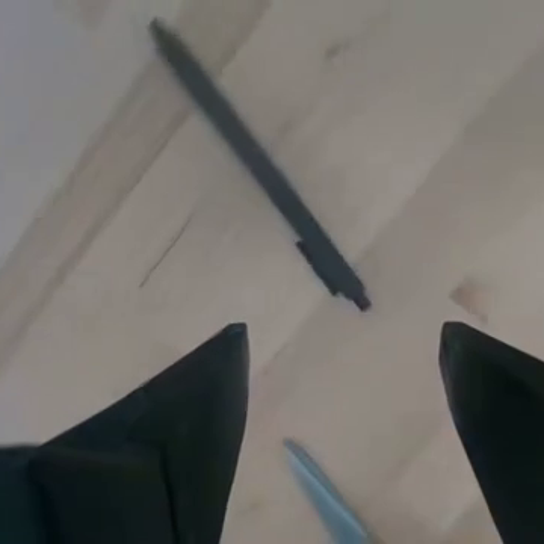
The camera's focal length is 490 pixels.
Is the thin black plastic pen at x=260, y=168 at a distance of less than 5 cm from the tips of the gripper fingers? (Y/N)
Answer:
N
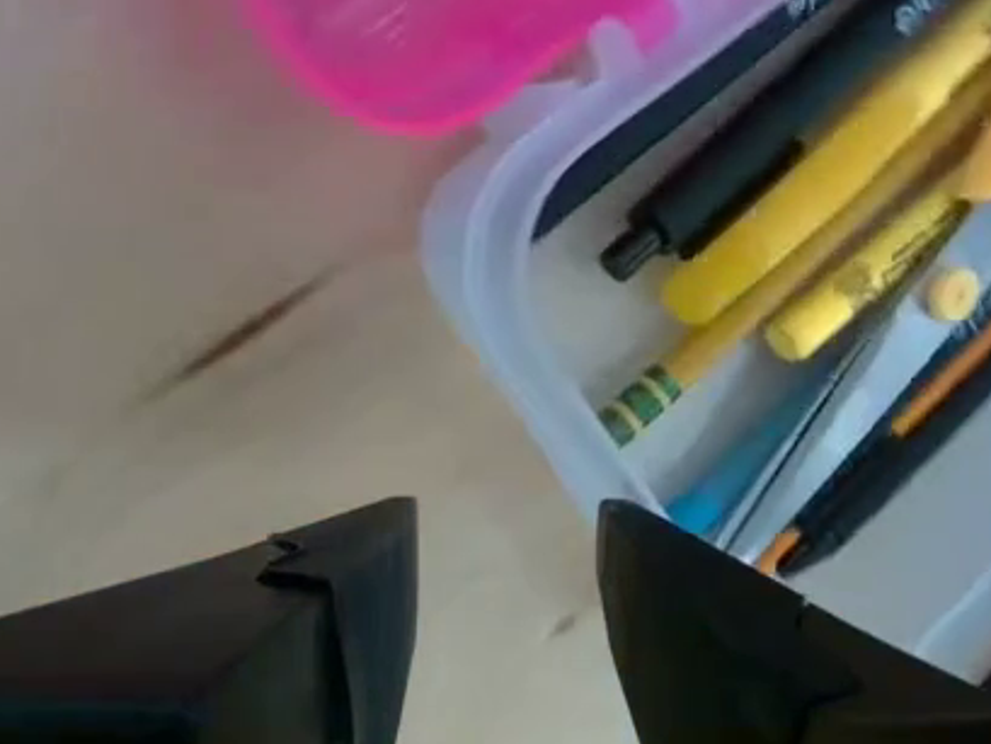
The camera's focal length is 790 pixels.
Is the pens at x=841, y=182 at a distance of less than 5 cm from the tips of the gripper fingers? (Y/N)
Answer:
N
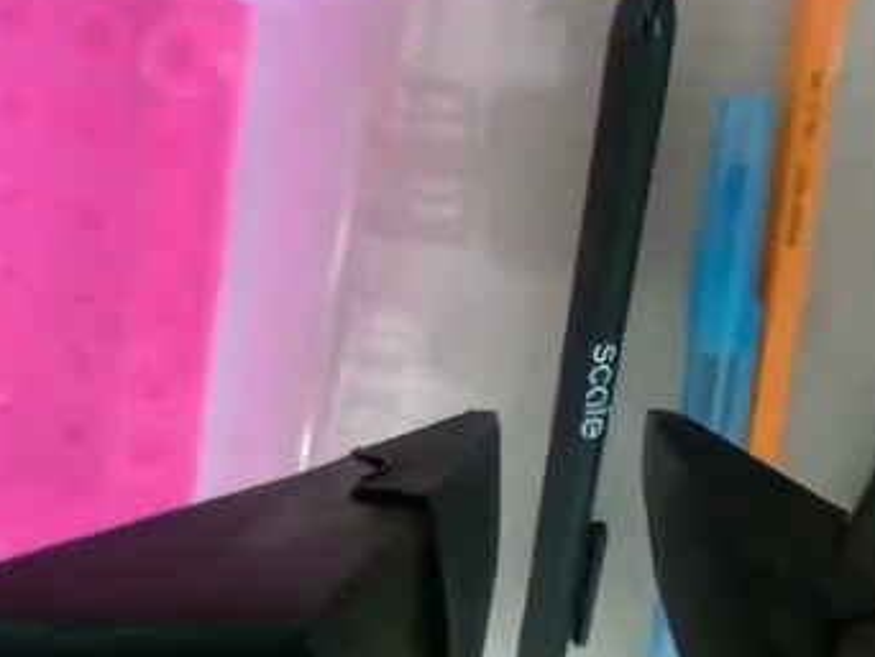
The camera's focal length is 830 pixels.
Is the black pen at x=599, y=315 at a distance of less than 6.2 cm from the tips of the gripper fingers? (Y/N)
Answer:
Y
